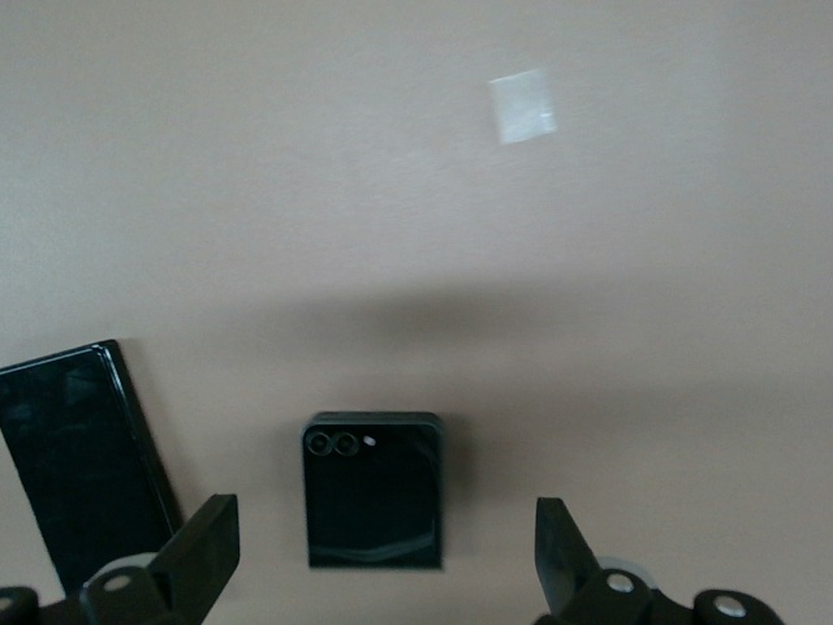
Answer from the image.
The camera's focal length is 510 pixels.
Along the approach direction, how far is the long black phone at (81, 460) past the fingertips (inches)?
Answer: Roughly 3.8 inches ahead of the tips.
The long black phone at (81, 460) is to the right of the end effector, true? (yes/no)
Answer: No.
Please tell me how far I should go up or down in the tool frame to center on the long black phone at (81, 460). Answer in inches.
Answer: Shift 0.8 inches down.
